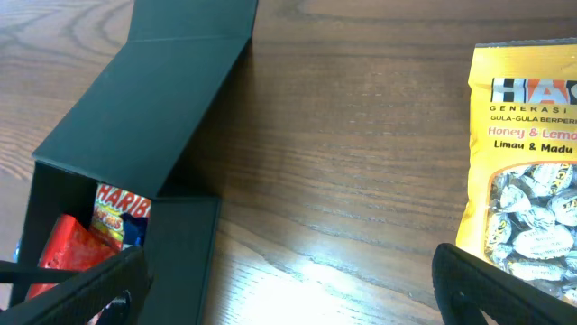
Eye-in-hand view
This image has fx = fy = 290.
Operator: Still short of the bag at <517, 229> after the jaws advance 14 centimeters straight ahead? Return a boolean.
Robot: false
Operator: Left or right: where is the bag at <517, 229> relative to the jaws?
Robot: right
